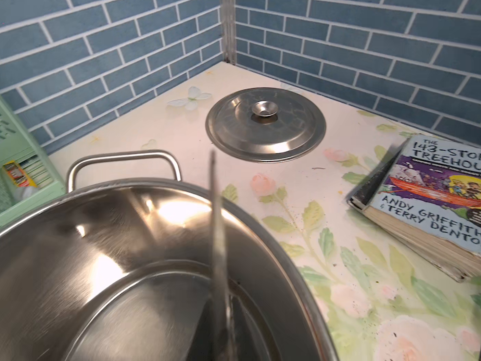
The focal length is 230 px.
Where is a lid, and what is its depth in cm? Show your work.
Pixel: (265, 124)
Opposite edges: (205, 124), (325, 124)
Apparent size = 325 - 205 = 120 px
True size ~ 25.5 cm
Distance = focal length * true size / apparent size = 230 * 25.5 / 120 = 48.9 cm
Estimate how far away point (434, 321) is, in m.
0.260
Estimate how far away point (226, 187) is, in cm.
40.1
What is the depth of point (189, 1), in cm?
60.3
